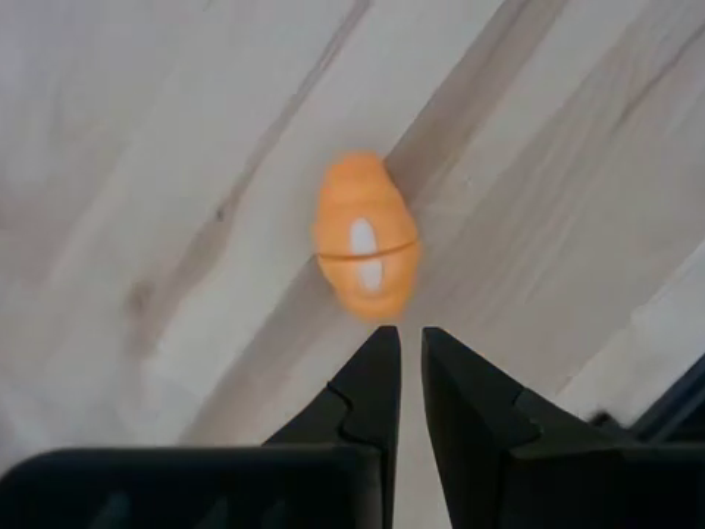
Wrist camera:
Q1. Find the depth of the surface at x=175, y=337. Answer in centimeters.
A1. 23.2cm

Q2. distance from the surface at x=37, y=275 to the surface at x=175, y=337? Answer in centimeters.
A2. 6.8cm

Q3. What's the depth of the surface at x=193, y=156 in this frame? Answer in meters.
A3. 0.210m

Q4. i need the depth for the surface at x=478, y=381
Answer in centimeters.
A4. 7.7cm

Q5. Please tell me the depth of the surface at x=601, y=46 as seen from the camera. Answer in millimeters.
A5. 196mm

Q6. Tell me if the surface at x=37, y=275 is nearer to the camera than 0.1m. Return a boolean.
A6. False

